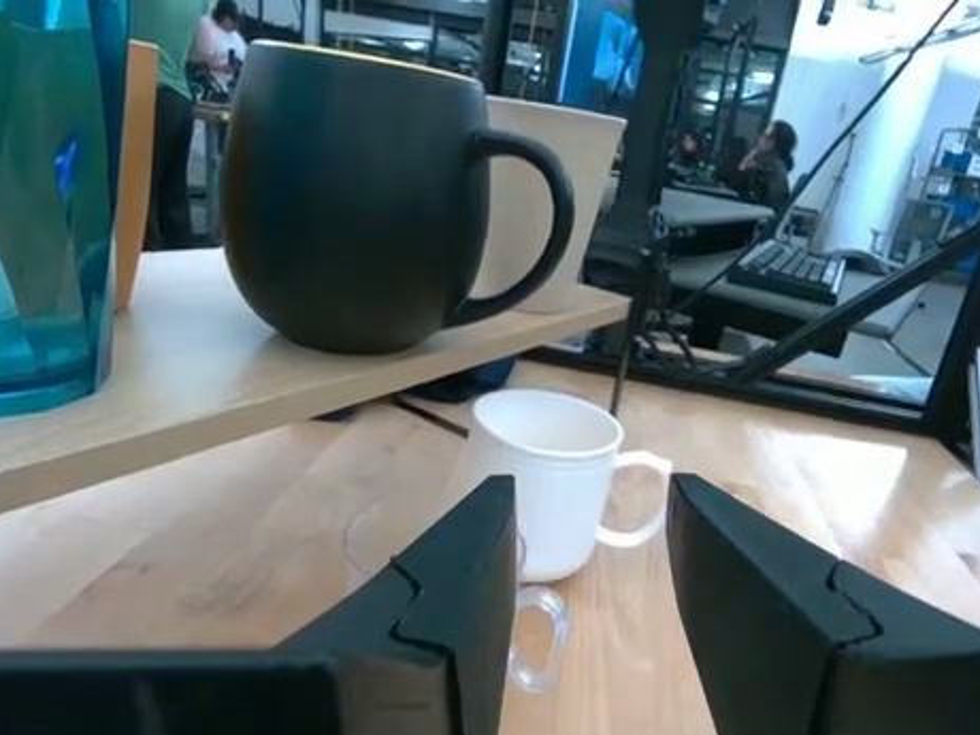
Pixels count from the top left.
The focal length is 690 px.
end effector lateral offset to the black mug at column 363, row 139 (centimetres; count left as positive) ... +7
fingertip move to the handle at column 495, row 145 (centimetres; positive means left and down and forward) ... (+2, -5, +17)
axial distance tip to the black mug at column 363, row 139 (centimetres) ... 14
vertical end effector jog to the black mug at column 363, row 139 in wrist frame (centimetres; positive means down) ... -6
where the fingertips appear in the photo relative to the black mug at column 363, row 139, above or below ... below
